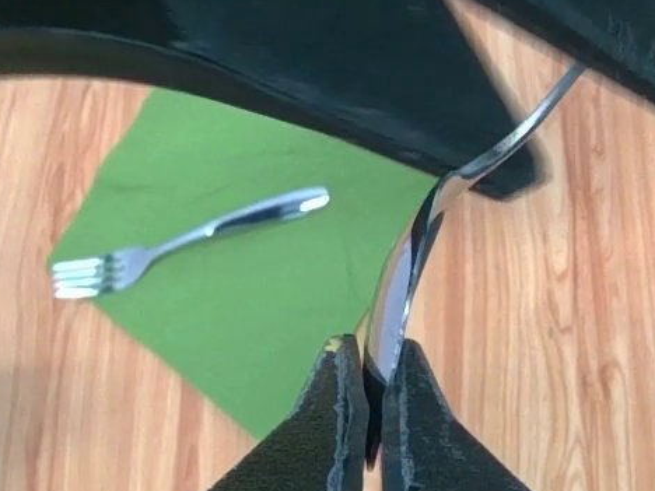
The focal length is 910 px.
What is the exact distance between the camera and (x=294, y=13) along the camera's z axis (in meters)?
0.164

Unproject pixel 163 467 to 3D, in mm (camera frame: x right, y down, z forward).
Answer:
(-81, 111, 459)

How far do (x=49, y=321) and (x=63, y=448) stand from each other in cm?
7.6

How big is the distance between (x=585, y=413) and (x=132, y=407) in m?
0.236

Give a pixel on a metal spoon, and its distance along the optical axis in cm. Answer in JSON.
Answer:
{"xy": [497, 155], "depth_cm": 17.4}

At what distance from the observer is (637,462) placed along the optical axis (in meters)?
0.358

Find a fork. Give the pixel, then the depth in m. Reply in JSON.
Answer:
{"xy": [186, 239], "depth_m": 0.496}

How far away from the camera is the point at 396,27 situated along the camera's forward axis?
171mm

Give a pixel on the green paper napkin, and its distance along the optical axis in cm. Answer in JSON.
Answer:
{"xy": [251, 267], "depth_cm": 47.3}

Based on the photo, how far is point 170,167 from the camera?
52.3 centimetres

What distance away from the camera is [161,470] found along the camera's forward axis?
18.11 inches

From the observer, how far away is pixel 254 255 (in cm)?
47.5

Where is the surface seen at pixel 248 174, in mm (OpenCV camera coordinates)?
(-42, -38, 495)

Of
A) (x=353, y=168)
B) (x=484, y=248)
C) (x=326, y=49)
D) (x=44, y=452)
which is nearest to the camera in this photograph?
(x=326, y=49)

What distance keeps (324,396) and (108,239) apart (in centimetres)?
42.9

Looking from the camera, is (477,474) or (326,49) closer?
(477,474)

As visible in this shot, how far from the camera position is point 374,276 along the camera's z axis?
43.7cm

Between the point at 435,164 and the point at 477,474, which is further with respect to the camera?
the point at 435,164

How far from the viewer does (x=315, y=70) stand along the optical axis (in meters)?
0.164

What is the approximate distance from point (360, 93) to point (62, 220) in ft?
1.369
